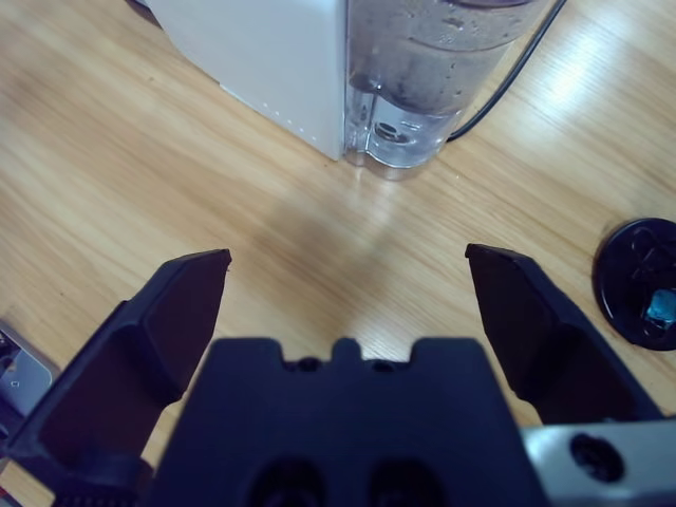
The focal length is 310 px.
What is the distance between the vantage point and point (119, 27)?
0.28 metres

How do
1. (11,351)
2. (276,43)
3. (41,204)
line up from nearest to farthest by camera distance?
(276,43), (11,351), (41,204)

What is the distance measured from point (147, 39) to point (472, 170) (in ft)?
1.04

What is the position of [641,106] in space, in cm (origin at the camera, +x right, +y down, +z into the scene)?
(27.3, -14.9, 27.9)

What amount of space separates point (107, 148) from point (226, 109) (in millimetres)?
108

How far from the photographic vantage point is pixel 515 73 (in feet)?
0.91

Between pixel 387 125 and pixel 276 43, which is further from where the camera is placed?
pixel 387 125

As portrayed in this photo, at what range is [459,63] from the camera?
0.13 meters

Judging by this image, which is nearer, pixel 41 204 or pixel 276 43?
pixel 276 43

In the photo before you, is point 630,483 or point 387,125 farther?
point 387,125

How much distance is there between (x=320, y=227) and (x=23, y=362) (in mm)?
259

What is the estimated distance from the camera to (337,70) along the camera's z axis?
161mm

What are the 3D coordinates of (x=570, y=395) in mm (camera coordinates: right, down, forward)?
(53, 30, 73)

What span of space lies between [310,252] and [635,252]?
0.27 m

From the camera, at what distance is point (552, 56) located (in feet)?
0.93

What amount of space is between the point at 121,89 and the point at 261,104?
13.5cm

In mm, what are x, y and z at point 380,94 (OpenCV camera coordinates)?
(18, -92, 166)

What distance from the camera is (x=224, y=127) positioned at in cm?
27.2

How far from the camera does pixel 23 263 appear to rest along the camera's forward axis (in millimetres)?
256

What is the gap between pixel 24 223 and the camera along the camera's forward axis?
0.853 feet

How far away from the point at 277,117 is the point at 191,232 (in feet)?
0.39

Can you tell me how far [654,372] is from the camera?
0.833ft

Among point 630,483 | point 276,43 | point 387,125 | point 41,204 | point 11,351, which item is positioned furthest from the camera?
point 41,204
